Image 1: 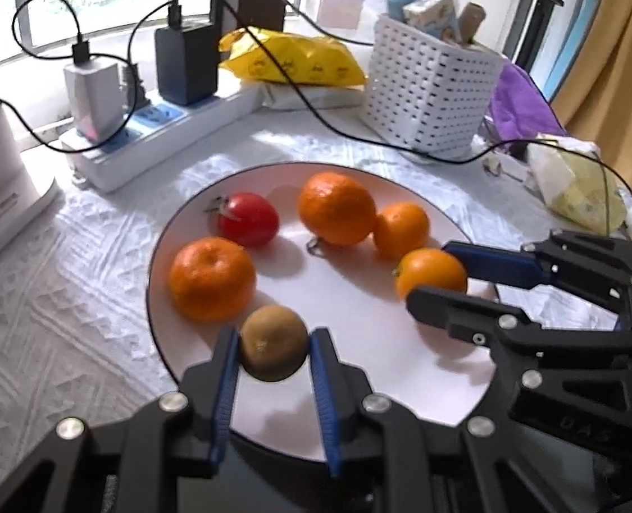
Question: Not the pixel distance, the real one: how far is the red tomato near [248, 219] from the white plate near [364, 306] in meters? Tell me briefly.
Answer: Just about 0.076 metres.

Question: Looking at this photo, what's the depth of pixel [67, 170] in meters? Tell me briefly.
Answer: Close to 0.212 metres.

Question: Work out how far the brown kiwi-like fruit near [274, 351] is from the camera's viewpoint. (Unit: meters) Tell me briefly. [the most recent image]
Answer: Looks like 0.111 metres.

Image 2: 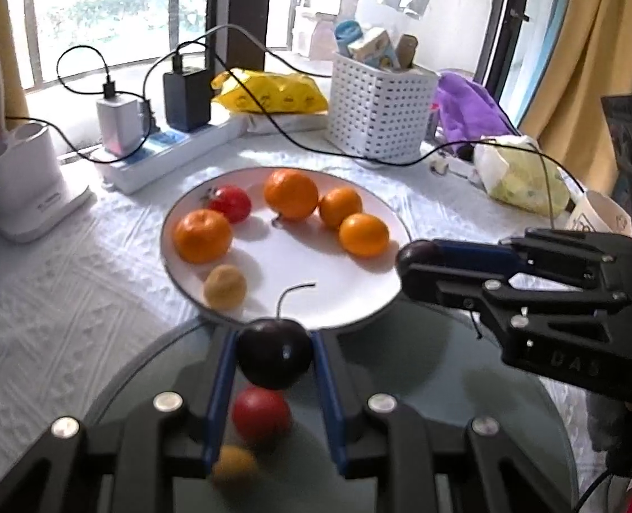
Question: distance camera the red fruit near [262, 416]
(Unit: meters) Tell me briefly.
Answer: Estimated at 0.146 metres.

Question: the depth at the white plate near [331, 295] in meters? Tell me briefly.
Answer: The white plate near [331, 295] sits about 0.229 metres away.

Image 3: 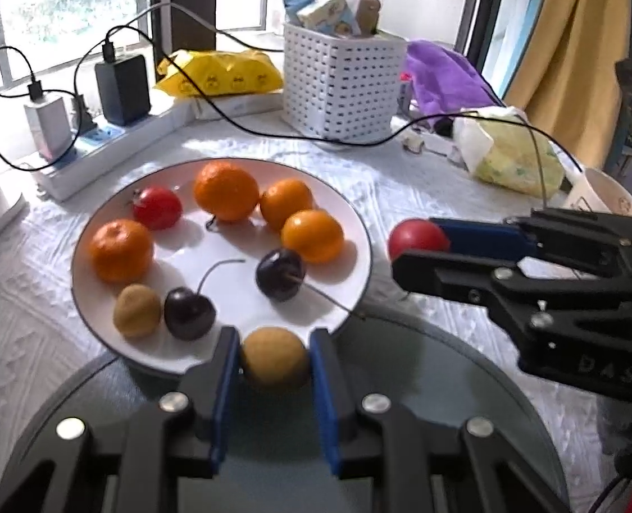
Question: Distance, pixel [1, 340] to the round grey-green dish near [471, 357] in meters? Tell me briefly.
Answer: roughly 0.295 metres

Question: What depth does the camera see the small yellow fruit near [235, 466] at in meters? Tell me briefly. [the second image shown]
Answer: 0.129 metres.

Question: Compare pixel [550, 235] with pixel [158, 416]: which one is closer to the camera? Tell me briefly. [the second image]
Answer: Pixel [158, 416] is the nearer one.

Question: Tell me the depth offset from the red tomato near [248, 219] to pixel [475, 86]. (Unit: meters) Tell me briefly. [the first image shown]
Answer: 0.074 metres behind.

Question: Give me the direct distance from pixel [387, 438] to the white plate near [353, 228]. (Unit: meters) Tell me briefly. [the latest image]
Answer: I'd say 0.157 metres.

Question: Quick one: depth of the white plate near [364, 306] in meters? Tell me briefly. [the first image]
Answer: About 0.179 metres from the camera.

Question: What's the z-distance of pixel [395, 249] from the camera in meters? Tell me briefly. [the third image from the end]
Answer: Roughly 0.190 metres.

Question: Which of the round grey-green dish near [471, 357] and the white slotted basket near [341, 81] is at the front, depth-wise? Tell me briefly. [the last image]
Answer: The nearer one is the round grey-green dish.

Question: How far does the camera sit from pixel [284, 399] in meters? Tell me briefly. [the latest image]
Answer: Estimated at 0.161 metres.

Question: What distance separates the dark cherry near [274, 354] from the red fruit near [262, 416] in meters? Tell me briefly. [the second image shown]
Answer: About 0.055 metres.

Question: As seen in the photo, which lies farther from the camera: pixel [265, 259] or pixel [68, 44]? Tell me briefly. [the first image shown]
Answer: Pixel [68, 44] sits farther back.

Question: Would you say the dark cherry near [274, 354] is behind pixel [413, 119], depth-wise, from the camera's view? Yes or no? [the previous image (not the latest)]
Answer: No.

